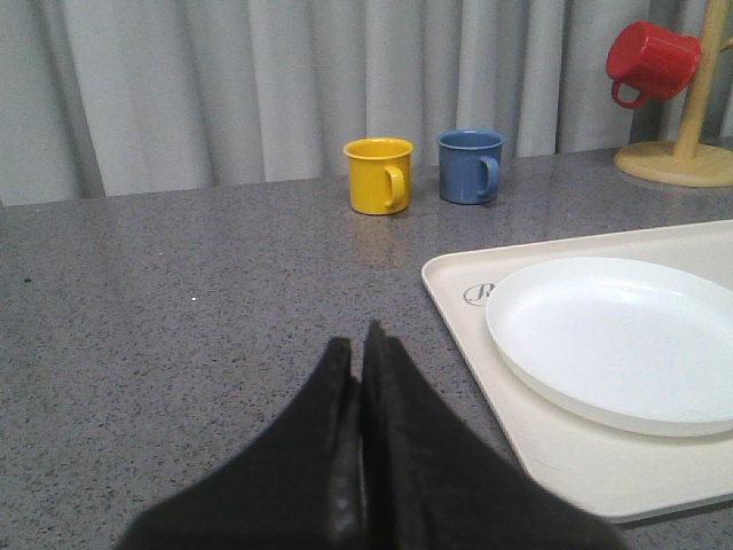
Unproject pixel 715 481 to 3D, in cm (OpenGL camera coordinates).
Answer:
(17.4, -11.6, -28.3)

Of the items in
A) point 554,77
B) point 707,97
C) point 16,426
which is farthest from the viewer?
point 554,77

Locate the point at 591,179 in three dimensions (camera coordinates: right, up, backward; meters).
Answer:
(0.272, 0.085, -0.687)

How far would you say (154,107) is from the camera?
66.7cm

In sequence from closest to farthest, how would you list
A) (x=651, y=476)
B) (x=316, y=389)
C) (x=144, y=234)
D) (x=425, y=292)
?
1. (x=316, y=389)
2. (x=651, y=476)
3. (x=425, y=292)
4. (x=144, y=234)

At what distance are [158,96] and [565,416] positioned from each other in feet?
1.848

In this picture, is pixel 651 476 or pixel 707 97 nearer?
pixel 651 476

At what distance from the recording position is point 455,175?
62.7cm

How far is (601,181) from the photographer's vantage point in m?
0.677

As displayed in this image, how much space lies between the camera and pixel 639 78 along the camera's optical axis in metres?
0.634

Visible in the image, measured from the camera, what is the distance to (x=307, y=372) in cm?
37.5

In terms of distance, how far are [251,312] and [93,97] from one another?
0.375m

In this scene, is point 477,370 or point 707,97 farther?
point 707,97

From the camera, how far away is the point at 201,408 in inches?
13.75

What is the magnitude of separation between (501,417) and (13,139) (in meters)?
0.631

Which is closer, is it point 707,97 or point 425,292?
point 425,292

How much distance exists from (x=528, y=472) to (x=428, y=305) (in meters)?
0.177

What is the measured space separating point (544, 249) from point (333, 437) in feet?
1.510

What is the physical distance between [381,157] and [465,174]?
0.101 metres

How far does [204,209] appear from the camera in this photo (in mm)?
657

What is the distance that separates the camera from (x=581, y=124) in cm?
78.7

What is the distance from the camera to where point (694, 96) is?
67.4cm

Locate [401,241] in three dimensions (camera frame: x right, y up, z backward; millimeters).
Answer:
(33, 8, -554)
